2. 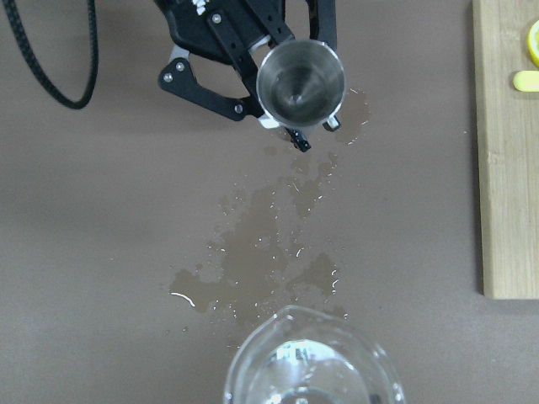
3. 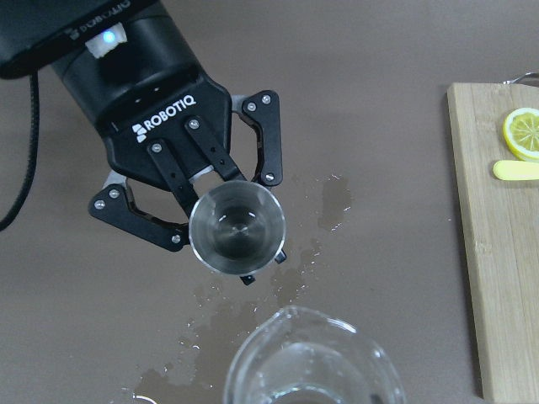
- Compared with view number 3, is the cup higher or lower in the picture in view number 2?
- Higher.
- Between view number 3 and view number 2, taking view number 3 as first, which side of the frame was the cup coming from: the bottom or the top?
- The bottom.
